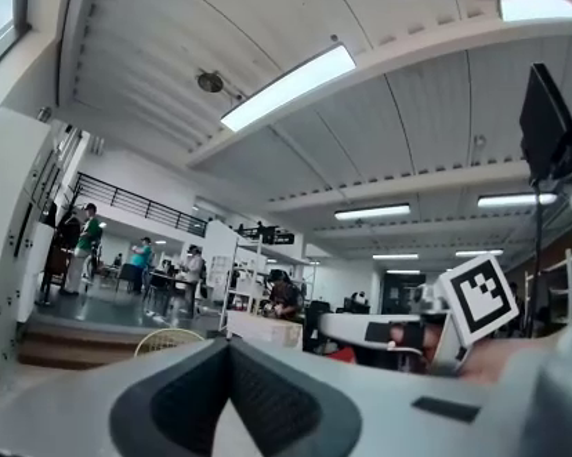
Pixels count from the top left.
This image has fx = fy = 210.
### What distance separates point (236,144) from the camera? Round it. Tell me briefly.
I'd estimate 2.5 m.

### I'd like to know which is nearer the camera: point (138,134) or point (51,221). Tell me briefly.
Point (51,221) is in front.

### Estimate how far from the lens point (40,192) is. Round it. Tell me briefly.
Point (40,192) sits about 0.9 m away.

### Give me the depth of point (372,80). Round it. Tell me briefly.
Close to 1.6 m.

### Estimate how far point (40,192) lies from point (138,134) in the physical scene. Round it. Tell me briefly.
roughly 1.6 m

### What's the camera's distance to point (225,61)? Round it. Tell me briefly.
Around 1.5 m.

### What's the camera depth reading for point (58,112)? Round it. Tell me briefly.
Close to 1.4 m.

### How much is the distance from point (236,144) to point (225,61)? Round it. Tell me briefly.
I'd say 1.1 m.

